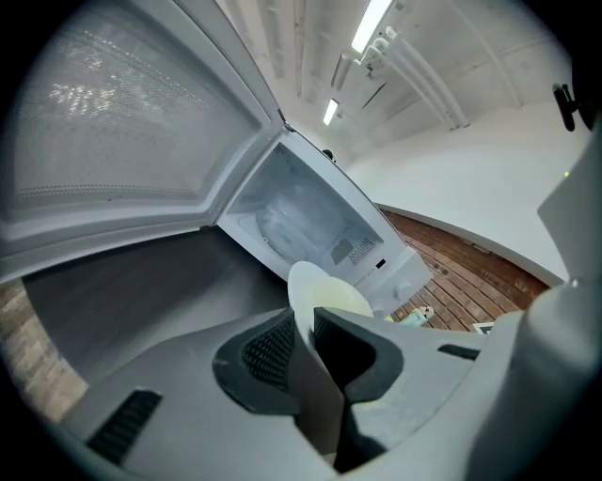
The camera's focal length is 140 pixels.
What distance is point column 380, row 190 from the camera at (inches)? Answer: 63.1 inches
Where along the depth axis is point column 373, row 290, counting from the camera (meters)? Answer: 0.265 meters
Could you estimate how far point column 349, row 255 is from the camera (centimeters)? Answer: 35.6 centimeters
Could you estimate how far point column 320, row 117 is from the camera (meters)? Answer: 3.679 meters
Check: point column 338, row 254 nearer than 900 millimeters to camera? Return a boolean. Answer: True
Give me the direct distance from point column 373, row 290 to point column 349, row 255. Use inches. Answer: 4.5 inches
